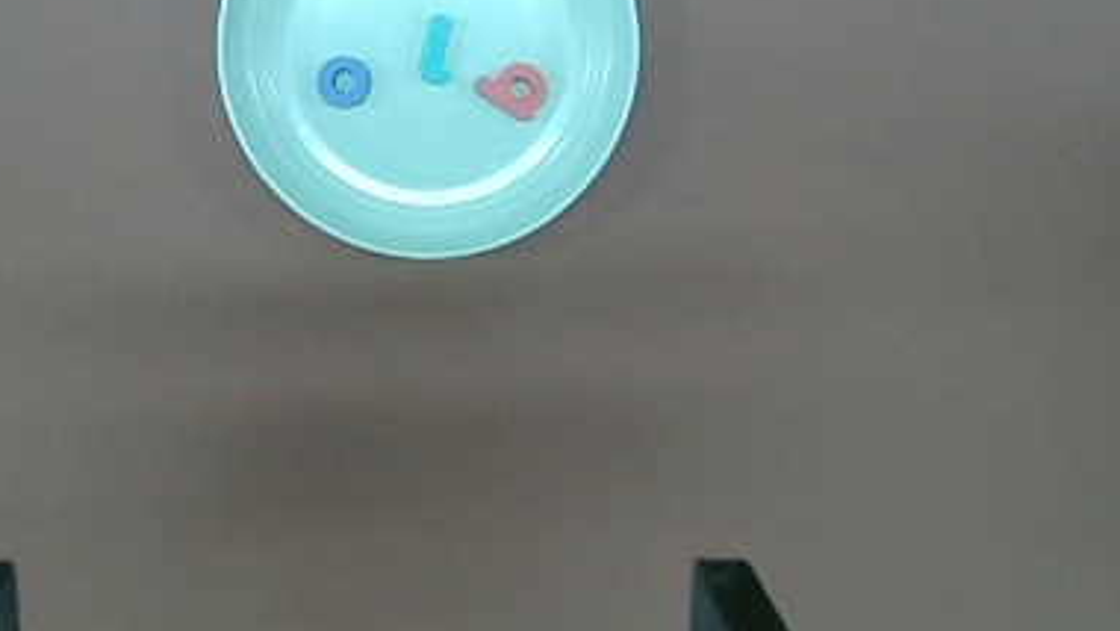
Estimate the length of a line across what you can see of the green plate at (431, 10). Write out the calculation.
Actual size ≈ 19.7 cm
Opposite edges: (219, 48), (638, 48)
Apparent size = 638 - 219 = 419 px
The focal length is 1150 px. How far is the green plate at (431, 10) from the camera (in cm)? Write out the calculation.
Depth = focal length × actual size / apparent size = 1150 × 19.7 / 419 = 54.1 cm
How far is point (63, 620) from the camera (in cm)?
59.1
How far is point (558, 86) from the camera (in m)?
0.557
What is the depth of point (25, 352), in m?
0.576
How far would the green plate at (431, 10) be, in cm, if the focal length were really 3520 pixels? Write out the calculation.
Depth = focal length × actual size / apparent size = 3520 × 19.7 / 419 = 165.5 cm
